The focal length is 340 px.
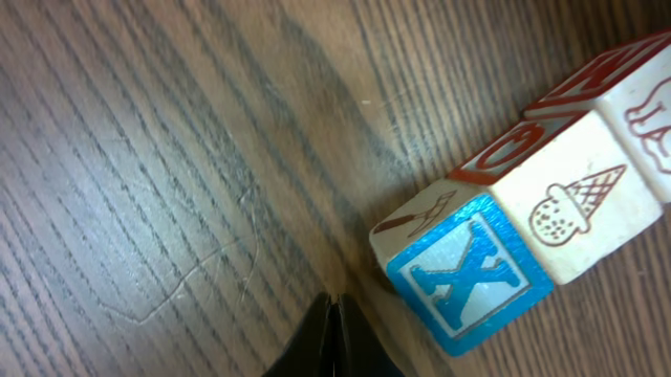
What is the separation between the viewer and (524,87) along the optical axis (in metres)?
0.102

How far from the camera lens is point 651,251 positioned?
0.108 meters

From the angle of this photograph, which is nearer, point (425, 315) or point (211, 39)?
point (425, 315)

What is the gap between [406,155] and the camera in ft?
0.343

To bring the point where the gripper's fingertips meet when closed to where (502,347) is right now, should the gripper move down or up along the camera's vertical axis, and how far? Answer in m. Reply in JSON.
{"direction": "down", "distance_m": 0.019}

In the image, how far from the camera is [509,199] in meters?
0.076

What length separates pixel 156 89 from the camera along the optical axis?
102 mm

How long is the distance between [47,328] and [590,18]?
0.196 m

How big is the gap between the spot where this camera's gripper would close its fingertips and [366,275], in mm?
19

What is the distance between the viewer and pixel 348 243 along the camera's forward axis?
4.25 inches

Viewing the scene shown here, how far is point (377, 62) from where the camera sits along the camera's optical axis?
0.331 feet

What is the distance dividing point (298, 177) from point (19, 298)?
0.325 feet

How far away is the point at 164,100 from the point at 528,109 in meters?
0.109

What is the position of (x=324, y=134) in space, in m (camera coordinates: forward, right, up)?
(0.104, -0.002, 0.016)

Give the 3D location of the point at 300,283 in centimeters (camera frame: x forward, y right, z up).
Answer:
(10.9, -1.0, -3.1)

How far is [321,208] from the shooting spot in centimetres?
10.6

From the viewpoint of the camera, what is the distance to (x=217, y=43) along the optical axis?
0.100 m

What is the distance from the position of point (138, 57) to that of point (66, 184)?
46 mm

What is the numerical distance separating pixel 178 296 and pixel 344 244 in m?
0.056

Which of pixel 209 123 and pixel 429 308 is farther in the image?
pixel 209 123

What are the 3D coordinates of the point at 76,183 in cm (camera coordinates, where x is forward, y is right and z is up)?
(10.5, -8.0, 0.1)

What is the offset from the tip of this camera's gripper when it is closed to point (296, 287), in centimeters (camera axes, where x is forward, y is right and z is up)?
(1.5, -1.2, 0.3)

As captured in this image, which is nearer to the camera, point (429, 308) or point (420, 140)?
point (429, 308)

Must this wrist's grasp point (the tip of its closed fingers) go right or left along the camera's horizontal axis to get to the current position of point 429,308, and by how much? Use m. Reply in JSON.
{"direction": "right", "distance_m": 0.023}

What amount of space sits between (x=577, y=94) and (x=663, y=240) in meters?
0.065
